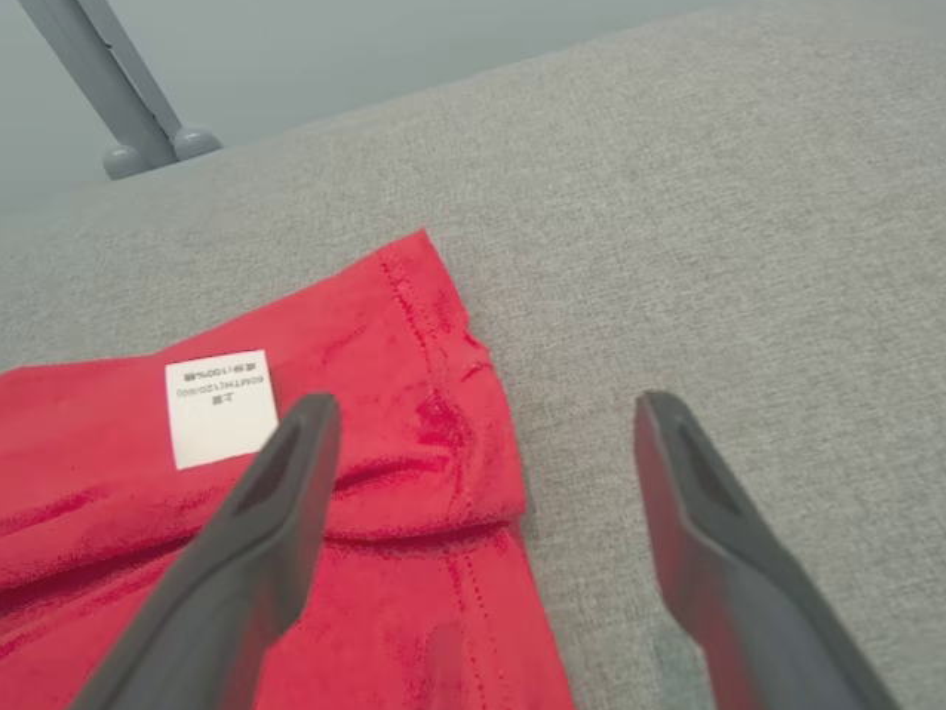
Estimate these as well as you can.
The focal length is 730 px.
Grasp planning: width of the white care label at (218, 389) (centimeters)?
2.8 cm
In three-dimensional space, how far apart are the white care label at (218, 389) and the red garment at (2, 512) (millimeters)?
65 mm
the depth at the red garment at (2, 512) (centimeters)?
19.0 cm
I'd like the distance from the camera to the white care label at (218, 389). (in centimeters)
19.5 cm
